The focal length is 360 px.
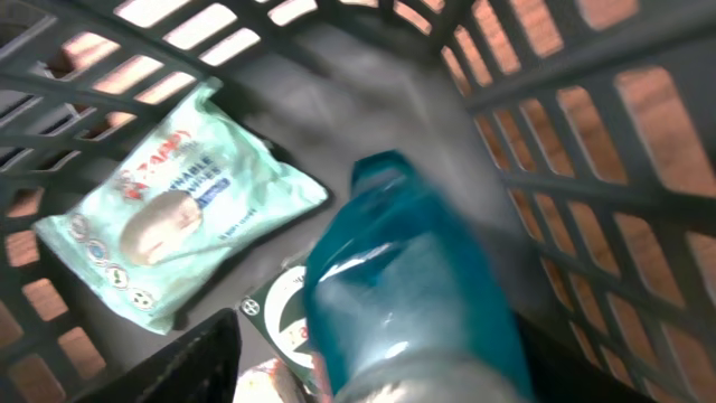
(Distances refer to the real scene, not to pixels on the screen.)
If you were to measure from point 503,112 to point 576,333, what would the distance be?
12.0 centimetres

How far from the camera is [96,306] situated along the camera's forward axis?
0.20 meters

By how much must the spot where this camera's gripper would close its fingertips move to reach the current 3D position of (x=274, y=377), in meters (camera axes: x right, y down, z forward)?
(-0.045, 0.060, 0.098)

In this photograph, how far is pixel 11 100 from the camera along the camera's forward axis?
121mm

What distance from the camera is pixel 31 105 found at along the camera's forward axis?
0.419 feet

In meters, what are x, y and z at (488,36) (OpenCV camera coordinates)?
(0.039, -0.051, 0.112)

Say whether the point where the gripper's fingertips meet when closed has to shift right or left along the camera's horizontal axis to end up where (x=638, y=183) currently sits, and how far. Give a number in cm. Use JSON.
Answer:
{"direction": "right", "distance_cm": 6.4}

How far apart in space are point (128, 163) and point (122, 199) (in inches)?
0.66

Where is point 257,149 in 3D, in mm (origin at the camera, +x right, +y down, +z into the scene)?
(-48, -25, 170)

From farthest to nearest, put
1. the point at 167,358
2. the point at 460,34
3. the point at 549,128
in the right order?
the point at 460,34 > the point at 549,128 > the point at 167,358

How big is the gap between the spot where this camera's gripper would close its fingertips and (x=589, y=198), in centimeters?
7.7

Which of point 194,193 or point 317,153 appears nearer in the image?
point 194,193

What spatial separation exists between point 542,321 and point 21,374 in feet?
0.82

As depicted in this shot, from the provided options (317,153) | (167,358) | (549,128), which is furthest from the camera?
(317,153)

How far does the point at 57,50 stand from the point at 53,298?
140 mm

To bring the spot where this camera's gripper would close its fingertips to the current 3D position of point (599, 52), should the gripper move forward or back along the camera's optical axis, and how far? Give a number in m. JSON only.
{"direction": "back", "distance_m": 0.023}

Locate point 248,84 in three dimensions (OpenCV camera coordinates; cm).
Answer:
(-5.6, -5.9, 18.2)

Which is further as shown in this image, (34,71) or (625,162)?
(34,71)

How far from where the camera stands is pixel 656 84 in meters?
0.06

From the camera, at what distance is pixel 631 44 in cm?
6.4

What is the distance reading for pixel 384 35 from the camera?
0.559ft

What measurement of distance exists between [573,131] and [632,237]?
3.2 cm

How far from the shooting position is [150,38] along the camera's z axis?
0.411 ft

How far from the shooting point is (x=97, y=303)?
19.8 cm

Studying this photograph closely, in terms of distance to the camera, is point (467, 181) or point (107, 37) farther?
point (467, 181)

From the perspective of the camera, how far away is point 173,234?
0.17 m

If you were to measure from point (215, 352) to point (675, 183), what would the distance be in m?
0.10
